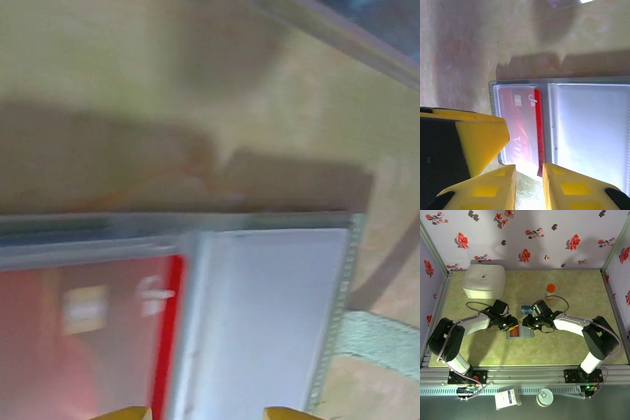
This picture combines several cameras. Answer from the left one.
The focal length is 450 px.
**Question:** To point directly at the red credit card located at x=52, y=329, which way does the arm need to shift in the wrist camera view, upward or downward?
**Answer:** up

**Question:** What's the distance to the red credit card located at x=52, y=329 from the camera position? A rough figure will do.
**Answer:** approximately 4 inches

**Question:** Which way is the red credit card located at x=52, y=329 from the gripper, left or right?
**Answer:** left

